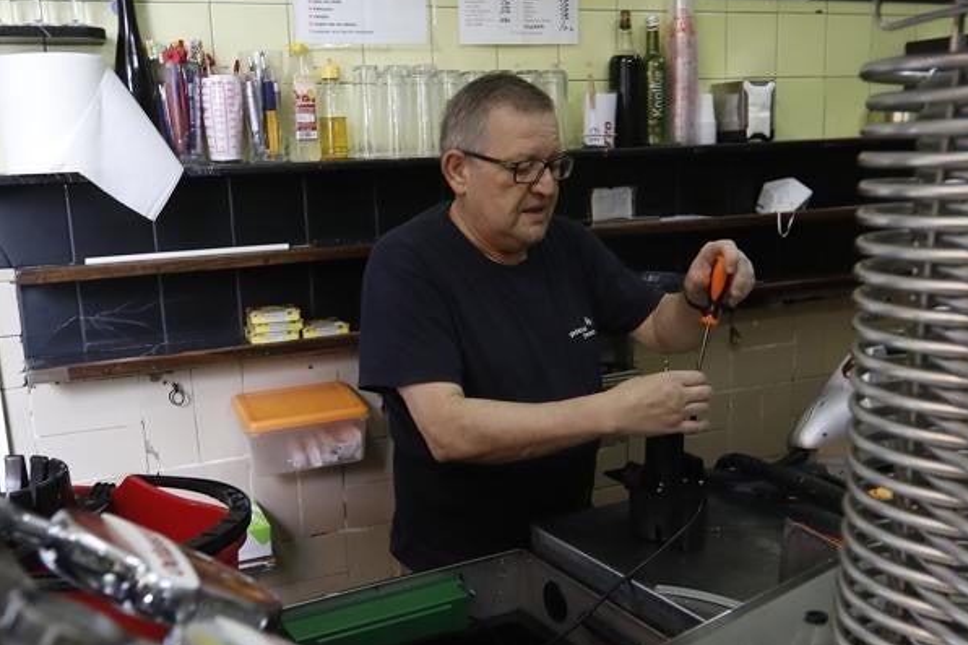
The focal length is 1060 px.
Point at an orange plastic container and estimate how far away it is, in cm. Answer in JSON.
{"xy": [304, 426], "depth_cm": 212.4}
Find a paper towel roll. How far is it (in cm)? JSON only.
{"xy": [78, 127], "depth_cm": 194.3}
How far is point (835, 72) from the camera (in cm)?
274.6
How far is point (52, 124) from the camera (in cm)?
193.1
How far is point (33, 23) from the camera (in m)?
1.969
